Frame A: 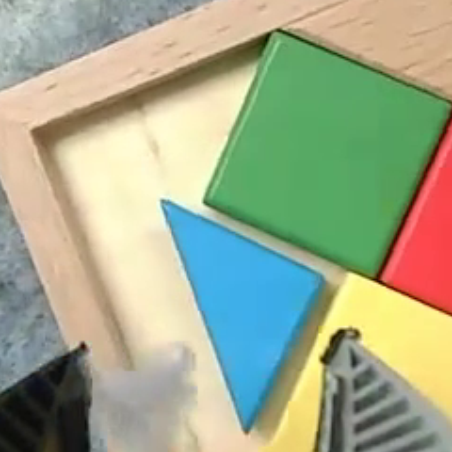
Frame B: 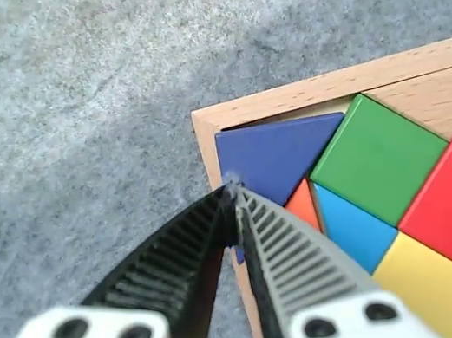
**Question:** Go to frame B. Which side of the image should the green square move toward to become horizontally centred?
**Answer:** Left

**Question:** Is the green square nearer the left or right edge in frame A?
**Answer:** Right

